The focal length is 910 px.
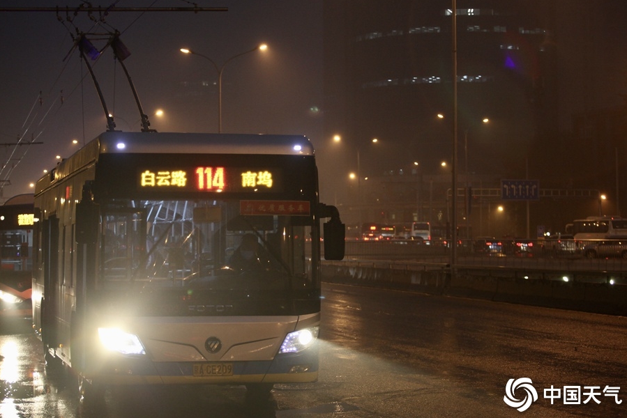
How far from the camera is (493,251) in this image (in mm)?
35060

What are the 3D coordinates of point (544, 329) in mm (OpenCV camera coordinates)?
(4356, 2283, 17122)

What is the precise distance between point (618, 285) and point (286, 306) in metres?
14.4

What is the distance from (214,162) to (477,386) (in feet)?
13.4

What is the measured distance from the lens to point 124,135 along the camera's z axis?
8.73m

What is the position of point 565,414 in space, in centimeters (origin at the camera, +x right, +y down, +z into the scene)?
(240, 196, 864)

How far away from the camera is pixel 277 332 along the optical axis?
27.1ft

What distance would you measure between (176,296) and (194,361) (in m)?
0.60

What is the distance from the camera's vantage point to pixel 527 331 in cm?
1687

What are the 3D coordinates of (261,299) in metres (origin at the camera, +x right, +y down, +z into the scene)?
(-0.48, 0.83, 8.26)

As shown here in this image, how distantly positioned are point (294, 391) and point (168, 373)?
243cm

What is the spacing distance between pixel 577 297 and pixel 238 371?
15.6 metres

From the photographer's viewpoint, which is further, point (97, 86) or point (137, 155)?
point (97, 86)

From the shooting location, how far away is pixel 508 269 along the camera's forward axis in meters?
27.5

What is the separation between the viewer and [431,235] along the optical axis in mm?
78731

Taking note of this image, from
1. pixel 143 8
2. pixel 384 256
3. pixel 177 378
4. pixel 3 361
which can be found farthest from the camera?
pixel 384 256

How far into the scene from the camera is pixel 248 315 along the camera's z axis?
26.9ft

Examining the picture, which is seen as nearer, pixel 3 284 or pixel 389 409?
pixel 389 409

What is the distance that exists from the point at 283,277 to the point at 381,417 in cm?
160

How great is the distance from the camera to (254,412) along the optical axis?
8.86 meters

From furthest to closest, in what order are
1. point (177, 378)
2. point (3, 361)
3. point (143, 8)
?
point (143, 8)
point (3, 361)
point (177, 378)

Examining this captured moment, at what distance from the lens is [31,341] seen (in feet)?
53.6

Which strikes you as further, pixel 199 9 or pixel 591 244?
pixel 591 244
